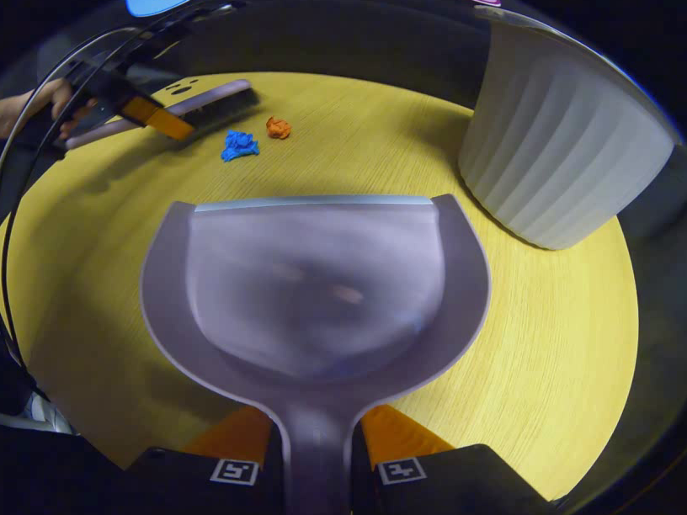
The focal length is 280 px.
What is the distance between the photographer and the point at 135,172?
269 mm

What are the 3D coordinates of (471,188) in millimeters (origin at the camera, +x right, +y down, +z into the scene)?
(140, -87, 261)

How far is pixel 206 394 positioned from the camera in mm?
151

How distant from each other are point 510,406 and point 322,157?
0.335 metres

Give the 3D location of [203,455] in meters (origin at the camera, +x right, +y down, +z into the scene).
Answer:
(-0.045, 0.074, 0.057)

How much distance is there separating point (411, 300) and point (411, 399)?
81 millimetres

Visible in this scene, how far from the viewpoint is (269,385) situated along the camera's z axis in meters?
0.135

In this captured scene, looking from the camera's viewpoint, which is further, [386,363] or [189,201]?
[189,201]

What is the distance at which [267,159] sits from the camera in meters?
0.279

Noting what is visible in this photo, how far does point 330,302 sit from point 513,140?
215 millimetres

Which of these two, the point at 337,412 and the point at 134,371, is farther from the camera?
the point at 134,371

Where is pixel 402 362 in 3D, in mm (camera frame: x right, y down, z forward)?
(38, 72, 151)

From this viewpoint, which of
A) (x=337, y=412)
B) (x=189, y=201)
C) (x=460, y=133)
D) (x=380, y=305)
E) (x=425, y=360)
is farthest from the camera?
(x=460, y=133)

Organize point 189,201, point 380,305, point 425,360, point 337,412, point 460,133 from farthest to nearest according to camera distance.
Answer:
point 460,133 > point 189,201 > point 380,305 > point 425,360 > point 337,412

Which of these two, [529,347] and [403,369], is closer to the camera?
[403,369]

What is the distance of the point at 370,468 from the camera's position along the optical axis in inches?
2.56

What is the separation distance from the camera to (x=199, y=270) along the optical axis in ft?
0.565

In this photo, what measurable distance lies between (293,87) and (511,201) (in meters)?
0.433

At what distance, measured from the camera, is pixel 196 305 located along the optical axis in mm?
162

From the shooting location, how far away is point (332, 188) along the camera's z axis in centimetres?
25.9

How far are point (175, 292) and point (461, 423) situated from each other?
0.235m

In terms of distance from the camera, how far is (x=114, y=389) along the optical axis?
13.6 cm

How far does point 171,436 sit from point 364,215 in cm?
24.2
